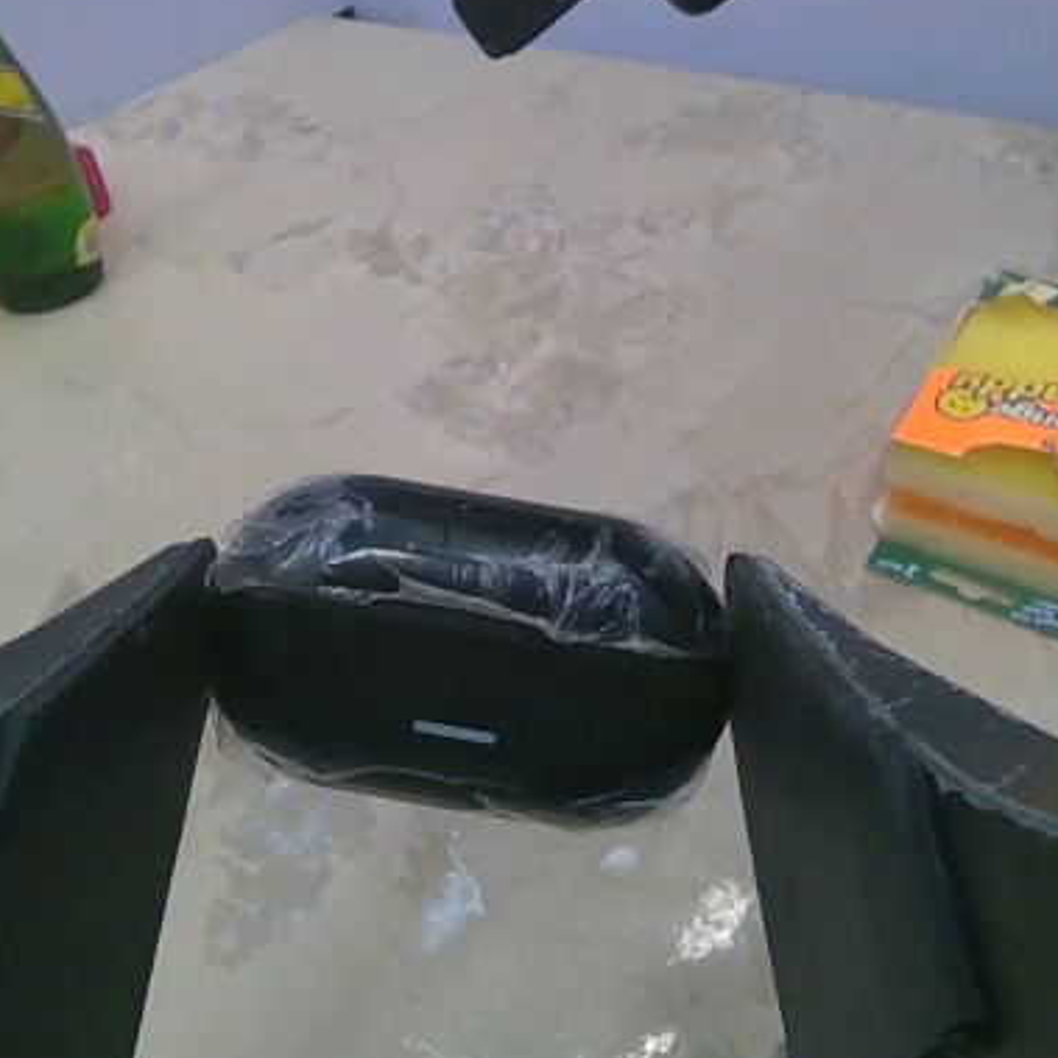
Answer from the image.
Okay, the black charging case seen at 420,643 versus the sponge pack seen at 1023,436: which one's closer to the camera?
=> black charging case
